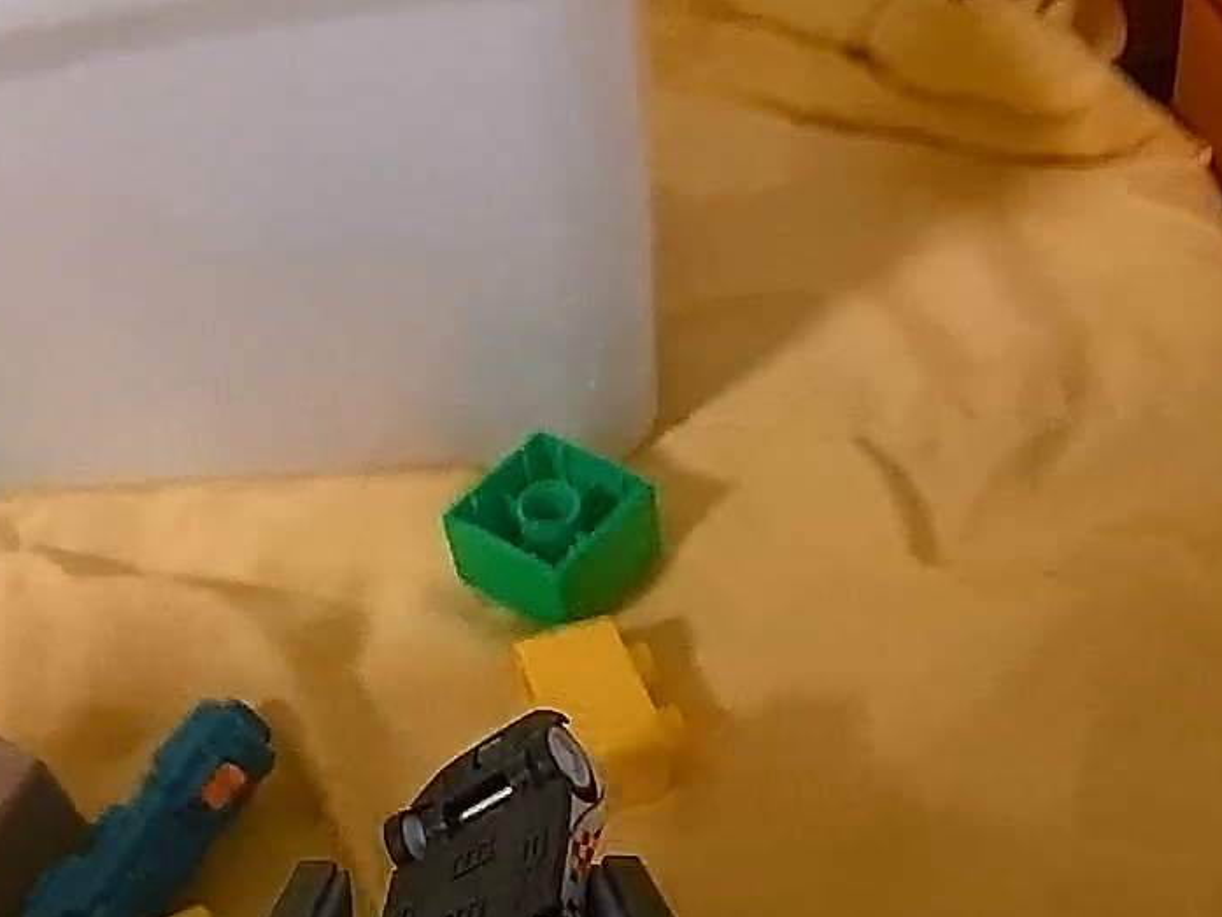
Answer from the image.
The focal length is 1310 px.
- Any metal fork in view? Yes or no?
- no
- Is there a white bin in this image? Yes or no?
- yes
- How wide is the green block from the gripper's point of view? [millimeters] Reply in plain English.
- The physical width of the green block comes out to 40 mm.
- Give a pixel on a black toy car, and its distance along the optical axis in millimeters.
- x=491, y=812, 143 mm
